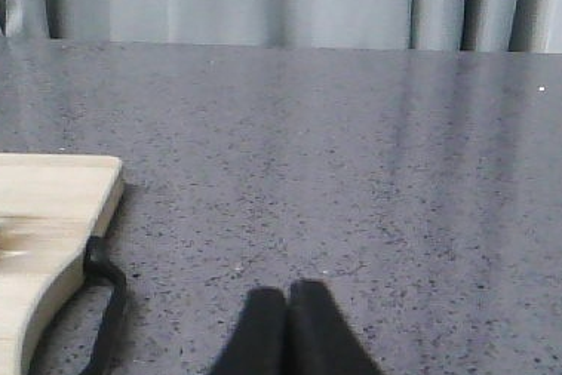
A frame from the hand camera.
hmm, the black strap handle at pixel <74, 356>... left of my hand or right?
That's left.

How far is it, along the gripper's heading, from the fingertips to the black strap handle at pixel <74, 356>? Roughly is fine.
12 centimeters along the approach axis.

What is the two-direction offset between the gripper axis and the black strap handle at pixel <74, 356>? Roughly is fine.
It's 8 centimeters to the left and 9 centimeters down.

